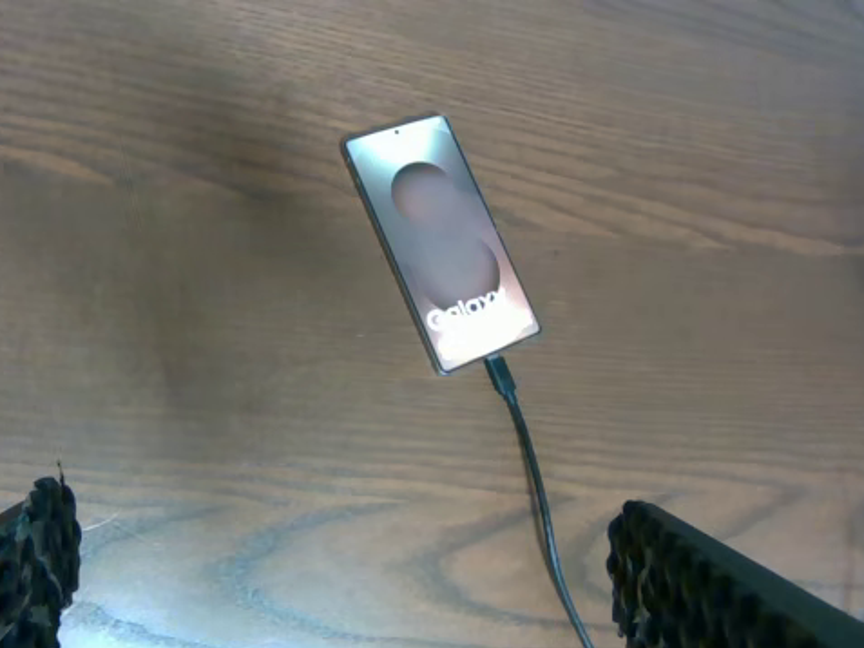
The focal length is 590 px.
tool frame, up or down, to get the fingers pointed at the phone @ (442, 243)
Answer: Down.
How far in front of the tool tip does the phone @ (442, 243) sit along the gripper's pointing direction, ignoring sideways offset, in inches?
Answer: 11.4 inches.
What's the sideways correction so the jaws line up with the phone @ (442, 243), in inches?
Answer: 2.2 inches to the right.
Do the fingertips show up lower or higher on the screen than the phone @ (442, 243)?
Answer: Lower.
